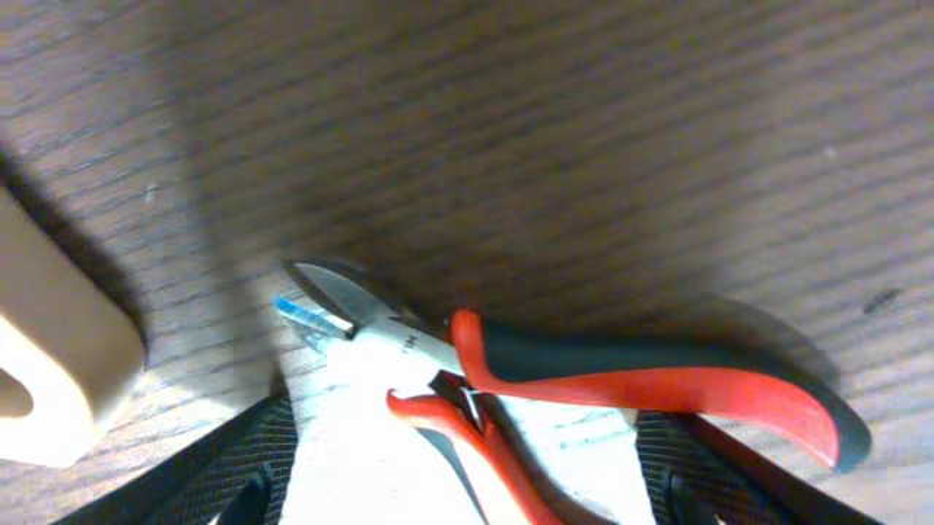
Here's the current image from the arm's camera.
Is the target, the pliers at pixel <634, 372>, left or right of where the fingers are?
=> right
